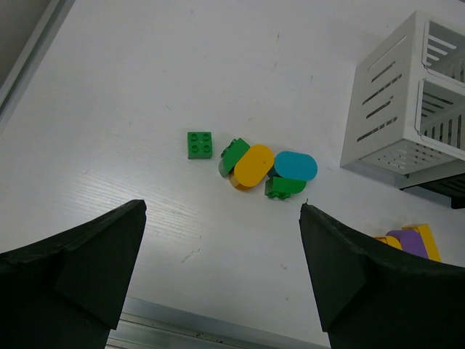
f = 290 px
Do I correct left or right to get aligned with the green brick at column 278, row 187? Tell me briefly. The green brick at column 278, row 187? right.
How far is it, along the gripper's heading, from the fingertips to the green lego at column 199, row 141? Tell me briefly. Around 7.6 inches to go.
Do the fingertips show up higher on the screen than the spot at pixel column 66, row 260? Yes.
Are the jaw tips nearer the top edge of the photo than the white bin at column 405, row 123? No.
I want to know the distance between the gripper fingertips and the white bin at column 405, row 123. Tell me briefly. The white bin is 10.7 inches away.
